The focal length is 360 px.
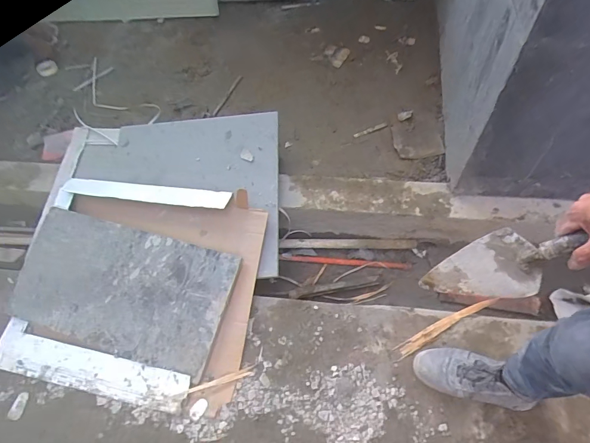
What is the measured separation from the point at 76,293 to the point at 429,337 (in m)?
1.092

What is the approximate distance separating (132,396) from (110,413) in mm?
68

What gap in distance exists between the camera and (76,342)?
1122 mm

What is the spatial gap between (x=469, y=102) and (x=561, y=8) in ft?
1.355

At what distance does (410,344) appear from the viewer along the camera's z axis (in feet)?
3.341

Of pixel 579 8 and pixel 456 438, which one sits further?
pixel 456 438

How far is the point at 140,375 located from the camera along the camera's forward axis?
41.53 inches

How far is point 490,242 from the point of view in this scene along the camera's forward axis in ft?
1.992

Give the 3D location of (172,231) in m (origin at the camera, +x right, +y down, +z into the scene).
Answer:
(-0.397, 0.032, 1.178)

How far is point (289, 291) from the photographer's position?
51.01 inches

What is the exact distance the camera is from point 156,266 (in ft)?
3.730

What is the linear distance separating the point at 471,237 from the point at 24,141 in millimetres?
1827

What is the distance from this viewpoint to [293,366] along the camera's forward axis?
102.9cm

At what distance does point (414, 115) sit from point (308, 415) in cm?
110.4

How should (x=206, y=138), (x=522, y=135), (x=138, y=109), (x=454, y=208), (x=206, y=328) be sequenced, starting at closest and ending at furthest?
(x=522, y=135), (x=206, y=328), (x=454, y=208), (x=206, y=138), (x=138, y=109)

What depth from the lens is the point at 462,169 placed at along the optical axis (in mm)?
1088

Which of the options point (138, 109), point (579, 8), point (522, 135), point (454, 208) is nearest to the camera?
point (579, 8)

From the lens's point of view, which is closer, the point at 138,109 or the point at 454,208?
the point at 454,208

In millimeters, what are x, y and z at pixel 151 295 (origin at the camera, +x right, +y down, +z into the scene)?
(-439, 226, 1116)

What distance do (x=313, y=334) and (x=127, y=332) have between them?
56.4cm

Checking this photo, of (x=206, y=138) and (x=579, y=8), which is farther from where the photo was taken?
(x=206, y=138)

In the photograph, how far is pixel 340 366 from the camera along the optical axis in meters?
1.014

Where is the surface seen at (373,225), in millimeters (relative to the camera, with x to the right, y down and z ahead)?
(275, 15, 1265)
